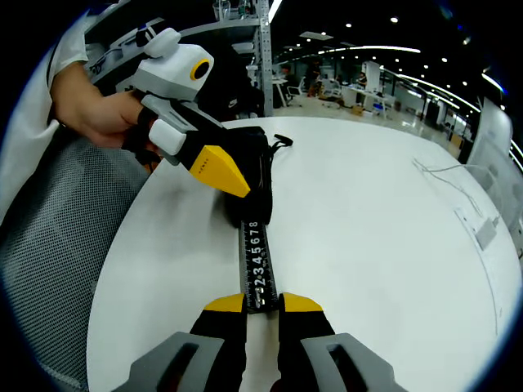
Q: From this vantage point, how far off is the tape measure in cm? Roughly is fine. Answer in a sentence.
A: The tape measure is at a depth of 12cm.
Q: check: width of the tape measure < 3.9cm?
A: yes
